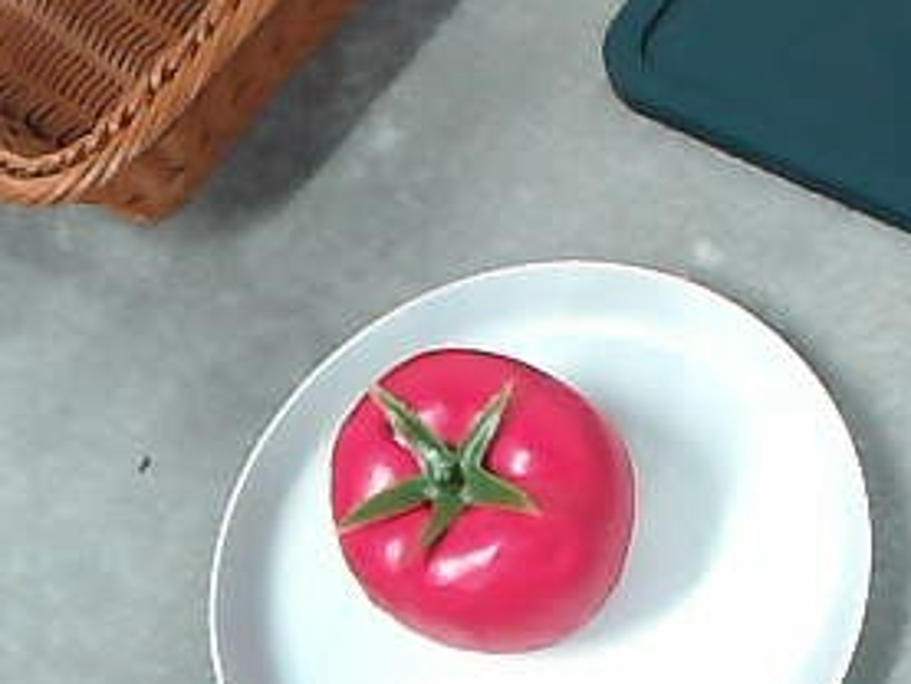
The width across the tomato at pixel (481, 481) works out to 83 mm.
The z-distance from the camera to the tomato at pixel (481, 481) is 366 mm.
